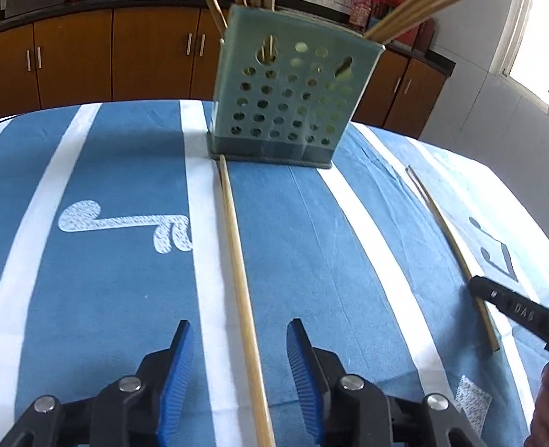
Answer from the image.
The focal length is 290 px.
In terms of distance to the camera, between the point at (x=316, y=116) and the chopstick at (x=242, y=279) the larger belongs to the point at (x=316, y=116).
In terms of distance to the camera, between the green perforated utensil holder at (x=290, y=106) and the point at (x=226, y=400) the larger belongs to the green perforated utensil holder at (x=290, y=106).
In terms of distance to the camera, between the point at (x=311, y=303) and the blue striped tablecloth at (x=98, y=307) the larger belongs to the point at (x=311, y=303).
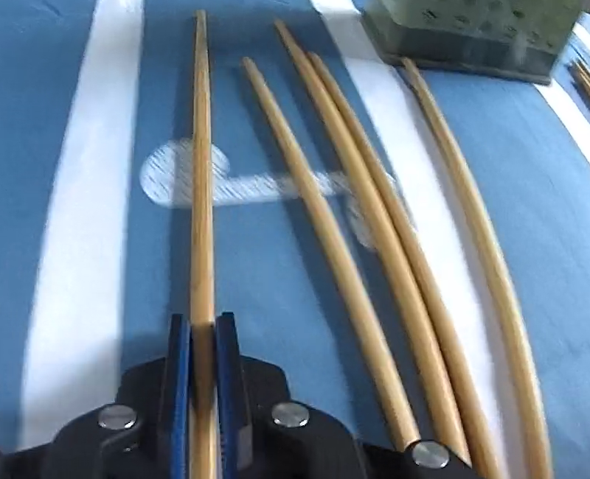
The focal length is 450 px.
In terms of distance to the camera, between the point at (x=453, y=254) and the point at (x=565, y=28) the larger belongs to the point at (x=565, y=28).
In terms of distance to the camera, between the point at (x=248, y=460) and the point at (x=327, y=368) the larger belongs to the point at (x=327, y=368).
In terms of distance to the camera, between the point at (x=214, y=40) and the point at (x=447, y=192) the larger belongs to the point at (x=214, y=40).
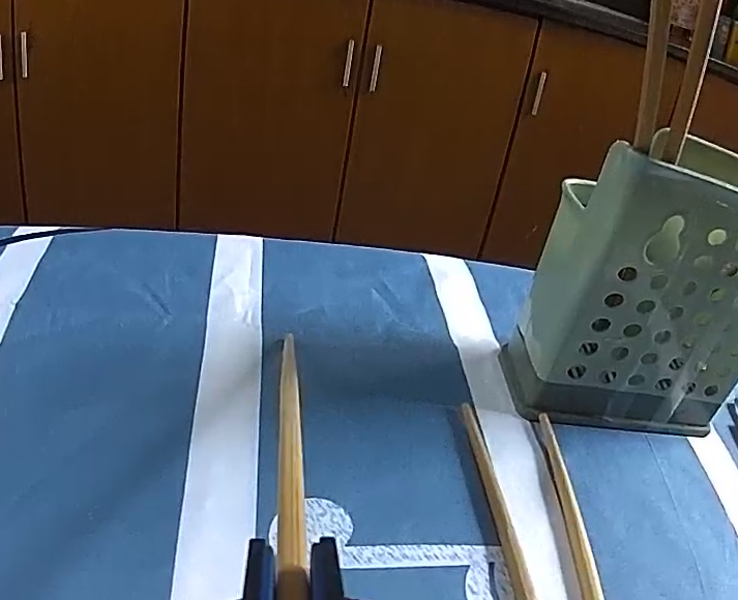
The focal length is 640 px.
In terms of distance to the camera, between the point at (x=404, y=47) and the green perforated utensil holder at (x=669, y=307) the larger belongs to the point at (x=404, y=47).
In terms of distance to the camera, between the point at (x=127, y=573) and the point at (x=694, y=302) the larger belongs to the point at (x=694, y=302).
